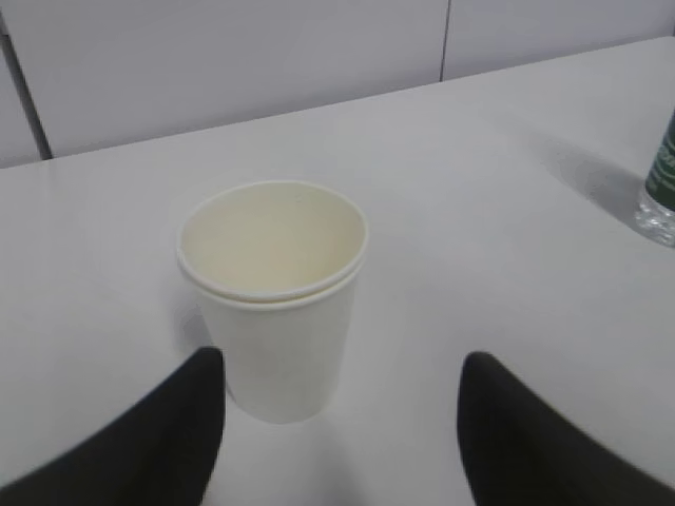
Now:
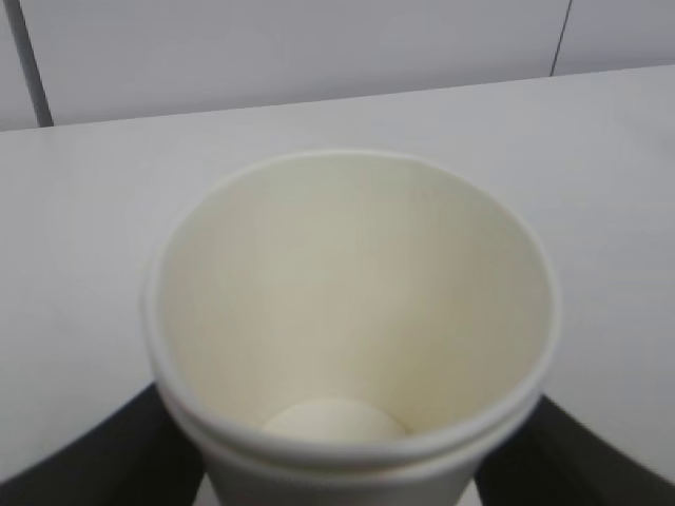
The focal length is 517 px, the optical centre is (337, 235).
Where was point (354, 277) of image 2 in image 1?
[286, 240]
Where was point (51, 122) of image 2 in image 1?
[50, 154]
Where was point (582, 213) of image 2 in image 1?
[446, 187]
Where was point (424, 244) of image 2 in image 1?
[318, 218]
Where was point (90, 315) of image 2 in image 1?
[123, 285]
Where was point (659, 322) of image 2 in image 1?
[481, 252]
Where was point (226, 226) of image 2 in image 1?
[215, 219]
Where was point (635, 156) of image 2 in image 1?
[490, 141]
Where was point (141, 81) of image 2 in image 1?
[117, 114]
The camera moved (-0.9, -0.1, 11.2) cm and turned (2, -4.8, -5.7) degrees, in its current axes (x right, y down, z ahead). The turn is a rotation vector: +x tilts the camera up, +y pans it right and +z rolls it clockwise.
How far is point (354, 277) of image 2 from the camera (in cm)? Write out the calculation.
Same point in image 1: (286, 240)
Lens distortion: small
Without the rotation = (286, 240) rotated by (-2, 4.8, 5.7) degrees = (328, 255)
Parallax in x = 328 - 354 = -26 px
Pixels from centre = 328 - 337 = -9 px
Depth = (focal length * move right - pixels from centre * move ahead) / parallax = (517 * (-0.9) - (-9) * 11.2) / (-26) = (-465.3 - (-100.8)) / (-26) = -364.5 / (-26) = 14.0 cm
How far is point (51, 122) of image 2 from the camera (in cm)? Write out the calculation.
Same point in image 1: (50, 154)
Lens distortion: small
Without the rotation = (50, 154) rotated by (-2, 4.8, 5.7) degrees = (114, 151)
Parallax in x = 114 - 51 = 63 px
Pixels from centre = 114 - 337 = -223 px
Depth = (focal length * move right - pixels from centre * move ahead) / parallax = (517 * (-0.9) - (-223) * 11.2) / 63 = (-465.3 - (-2497.6)) / 63 = 2032.3 / 63 = 32.3 cm
